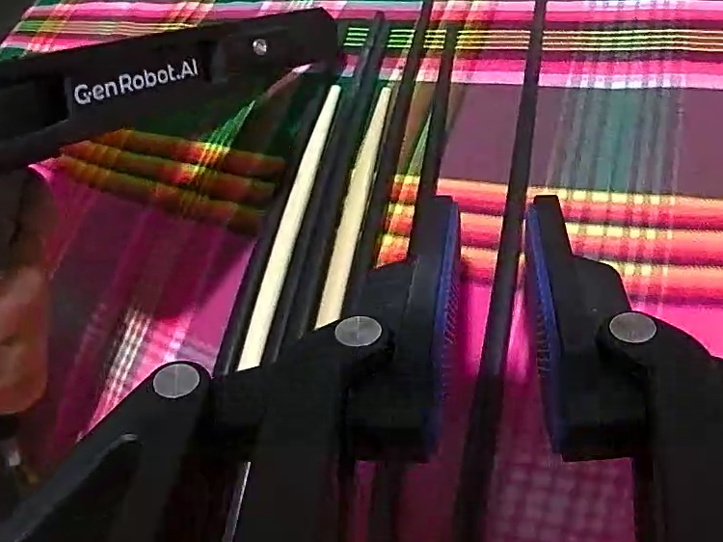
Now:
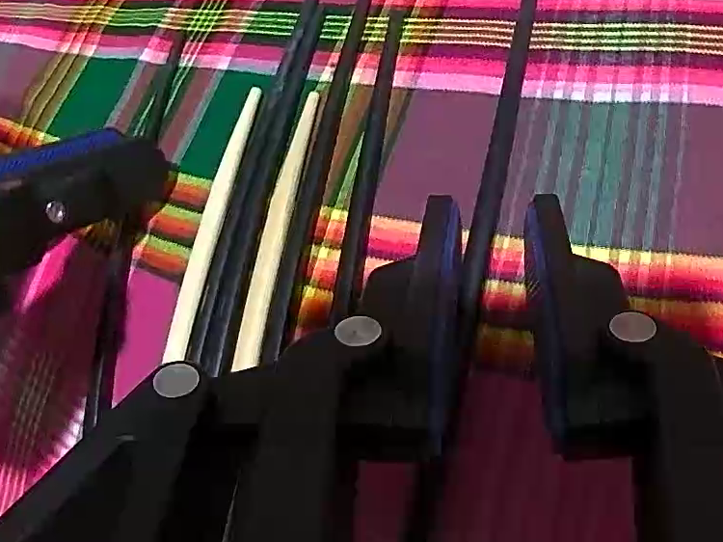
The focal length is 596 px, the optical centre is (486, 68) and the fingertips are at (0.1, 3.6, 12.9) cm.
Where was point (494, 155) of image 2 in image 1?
[520, 142]
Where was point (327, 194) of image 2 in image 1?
[400, 164]
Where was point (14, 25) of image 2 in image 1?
[92, 40]
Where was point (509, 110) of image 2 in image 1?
[528, 112]
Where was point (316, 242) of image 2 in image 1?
[393, 201]
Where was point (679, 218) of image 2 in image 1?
[679, 176]
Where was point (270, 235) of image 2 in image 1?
[354, 198]
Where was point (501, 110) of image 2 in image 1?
[522, 112]
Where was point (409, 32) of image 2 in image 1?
[462, 41]
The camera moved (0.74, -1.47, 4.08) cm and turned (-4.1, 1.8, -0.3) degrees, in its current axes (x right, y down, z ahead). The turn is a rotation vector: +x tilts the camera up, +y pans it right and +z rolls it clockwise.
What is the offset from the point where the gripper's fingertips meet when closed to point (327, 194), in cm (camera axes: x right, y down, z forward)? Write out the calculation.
Same point in image 1: (400, 164)
Lens distortion: small
Corrected for the turn = (400, 164) rotated by (4.1, -1.8, 0.3) degrees = (381, 121)
Disparity in y = 121 - 194 = -73 px
Pixels from centre = 121 - 68 = 53 px
Depth = (focal length · move down - pixels from centre · move ahead) / disparity = (596 · (-1.47) - 53 · 4.08) / (-73) = (-876.12 - 216.24) / (-73) = -1092.36 / (-73) = 15.0 cm
Right of the camera ≈ -4.1 cm
Down from the camera ≈ 3.3 cm
From the fingertips = (right, down, depth) - fingertips = (-4.1, 3.3, 15.0) - (0.1, 3.6, 12.9) = (-4.2, -0.3, 2.1) cm
Between the fingers? no
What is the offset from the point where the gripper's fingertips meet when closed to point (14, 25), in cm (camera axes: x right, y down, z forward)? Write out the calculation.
Same point in image 1: (92, 40)
Lens distortion: too large to triangulate
Estimated depth ≈ 22.9 cm
Right of the camera ≈ -23.7 cm
Down from the camera ≈ -2.2 cm
From the fingertips = (right, down, depth) - fingertips = (-23.7, -2.2, 22.9) - (0.1, 3.6, 12.9) = (-23.8, -5.8, 10.0) cm
Between the fingers? no
